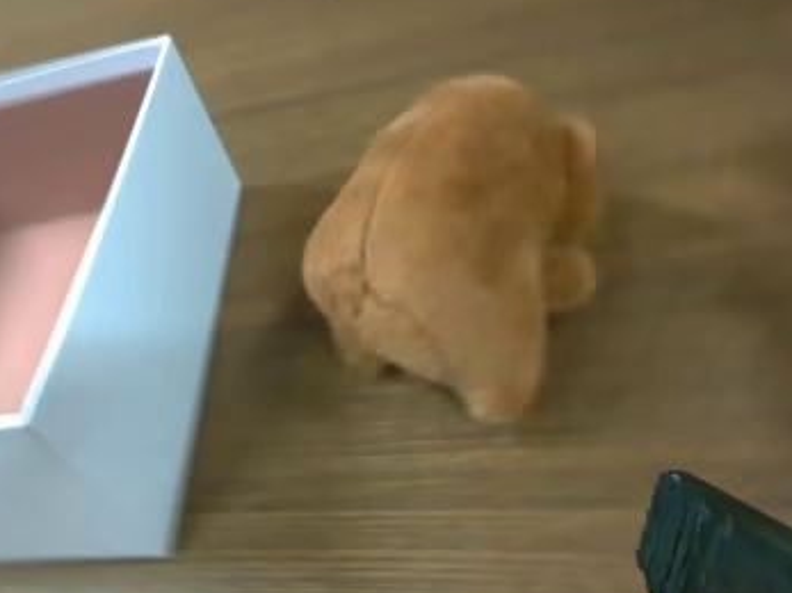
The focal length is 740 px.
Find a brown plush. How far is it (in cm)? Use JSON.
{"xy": [448, 256], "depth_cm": 22.2}
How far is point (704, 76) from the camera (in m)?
0.337
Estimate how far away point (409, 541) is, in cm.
23.7
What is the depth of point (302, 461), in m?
0.269
